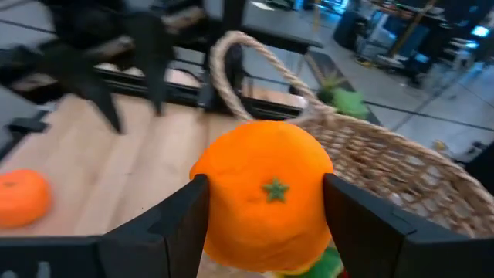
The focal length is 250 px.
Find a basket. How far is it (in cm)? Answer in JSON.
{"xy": [381, 162], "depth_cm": 36.7}
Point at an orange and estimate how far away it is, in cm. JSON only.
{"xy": [25, 188], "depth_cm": 33.2}
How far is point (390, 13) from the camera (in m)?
3.96
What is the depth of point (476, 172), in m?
2.00
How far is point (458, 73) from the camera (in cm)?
423.6
